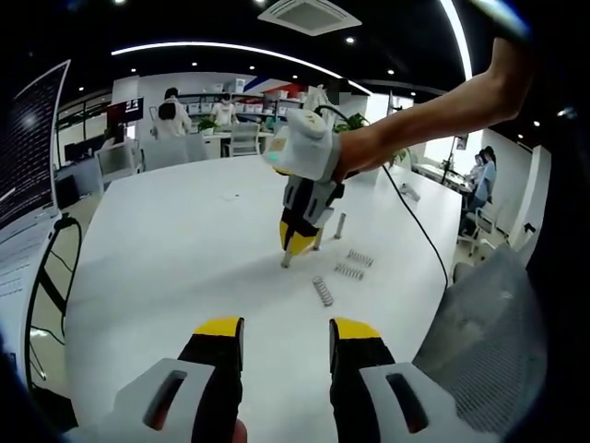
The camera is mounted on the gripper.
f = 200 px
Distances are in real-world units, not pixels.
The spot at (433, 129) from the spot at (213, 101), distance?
Estimated: 596.2 cm.
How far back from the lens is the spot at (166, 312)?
Looks like 21.7 cm.
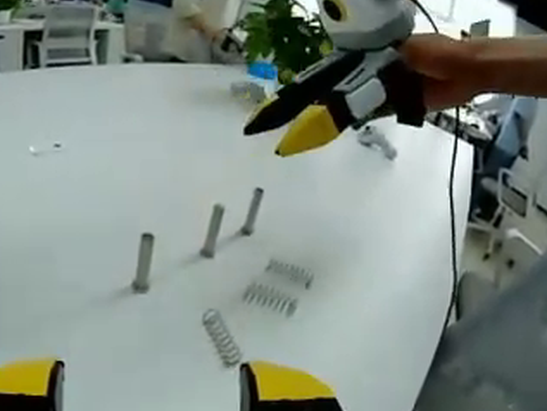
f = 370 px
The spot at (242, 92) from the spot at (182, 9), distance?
Estimated: 75.7 cm.
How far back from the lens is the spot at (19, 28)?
Looks like 212.1 cm.
